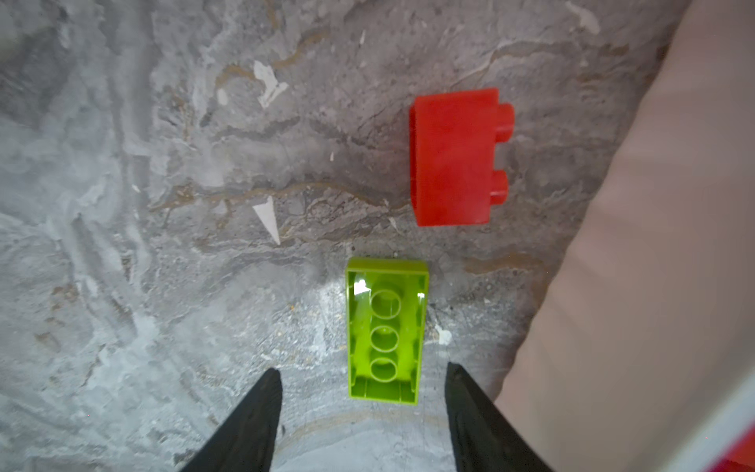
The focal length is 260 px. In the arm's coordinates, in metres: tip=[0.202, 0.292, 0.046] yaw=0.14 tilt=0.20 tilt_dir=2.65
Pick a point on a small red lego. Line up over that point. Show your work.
Small red lego: at (460, 123)
Going straight down, the gripper lands at: (365, 338)
Gap right in the image ~ 0.025 m
Gap up in the image ~ 0.081 m
Image right, in the arm's axes = (cos(yaw), sin(yaw)) = (cos(0.14), sin(0.14)) = (0.990, 0.140)
Image up, in the arm's axes = (-sin(yaw), cos(yaw)) = (-0.140, 0.990)
Move = gap right * image right + gap up * image up = 0.025 * (0.990, 0.140) + 0.081 * (-0.140, 0.990) = (0.013, 0.084) m
Target = tip + move = (0.202, 0.292) + (0.013, 0.084) = (0.215, 0.376) m
Distance to move = sqrt(0.013**2 + 0.084**2) = 0.085 m
Lined up already (within 0.02 m)? 0.085 >= 0.02, so no
